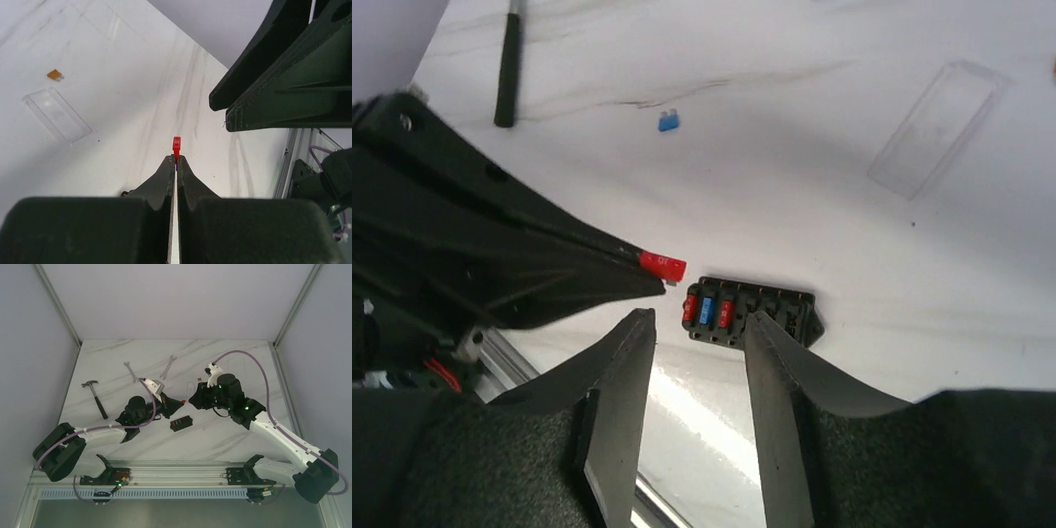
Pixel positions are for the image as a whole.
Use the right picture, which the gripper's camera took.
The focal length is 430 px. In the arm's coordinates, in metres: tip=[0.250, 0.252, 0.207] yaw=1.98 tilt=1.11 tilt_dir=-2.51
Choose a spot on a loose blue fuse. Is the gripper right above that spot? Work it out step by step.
Loose blue fuse: at (670, 121)
Where the gripper would land: (808, 334)
Error right in the picture: about -0.114 m
Error up in the picture: about 0.194 m
Picture right, in the arm's axes = (cos(yaw), sin(yaw)) = (cos(1.98), sin(1.98)) = (-0.398, 0.917)
Picture up, in the arm's axes = (-sin(yaw), cos(yaw)) = (-0.917, -0.398)
Move = error right * picture right + error up * picture up = -0.114 * (-0.398, 0.917) + 0.194 * (-0.917, -0.398) = (-0.133, -0.182) m
New position = tip + move = (0.250, 0.252) + (-0.133, -0.182) = (0.117, 0.070) m
Length of the move = sqrt((-0.133)^2 + (-0.182)^2) = 0.225 m
Lined up (within 0.02 m)? 0.225 >= 0.02, so no
